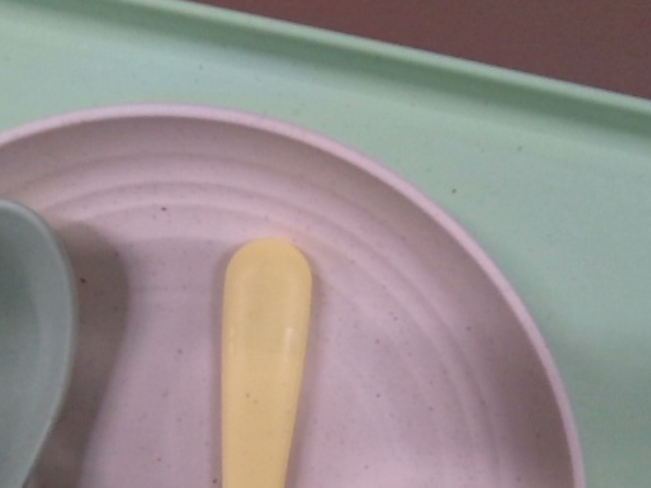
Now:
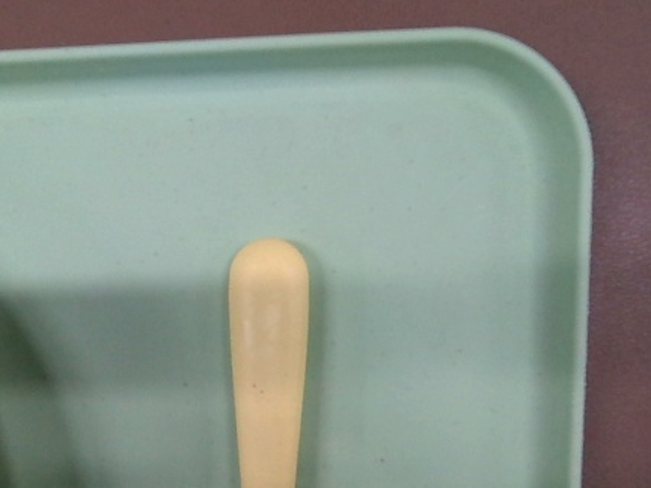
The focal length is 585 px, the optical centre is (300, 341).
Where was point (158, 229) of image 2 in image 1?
out of view
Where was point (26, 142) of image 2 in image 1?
[640, 195]
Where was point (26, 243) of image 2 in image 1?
[611, 297]
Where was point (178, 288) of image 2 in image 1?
out of view
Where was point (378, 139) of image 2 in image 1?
out of view
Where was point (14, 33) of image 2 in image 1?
[650, 79]
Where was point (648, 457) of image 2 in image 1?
out of view
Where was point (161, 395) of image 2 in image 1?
out of view
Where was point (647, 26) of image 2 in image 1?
out of view
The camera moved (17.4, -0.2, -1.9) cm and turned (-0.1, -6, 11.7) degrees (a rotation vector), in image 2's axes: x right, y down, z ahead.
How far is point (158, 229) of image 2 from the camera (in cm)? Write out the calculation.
Same point in image 1: out of view, so can't triangulate
Depth ≈ 16.2 cm
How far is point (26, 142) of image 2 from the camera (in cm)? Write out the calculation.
Same point in image 1: (640, 195)
Lens distortion: small
Without the rotation = (640, 195) rotated by (0.1, 6, -11.7) degrees = (687, 107)
Parallax in x = 687 - 26 = 661 px
Pixels from centre = 687 - 300 = 387 px
Depth = (focal length × move right - pixels from centre × move ahead) / parallax = (585 × 17.4 - 387 × (-1.9)) / 661 = (10179 - (-735.3)) / 661 = 10914.3 / 661 = 16.5 cm
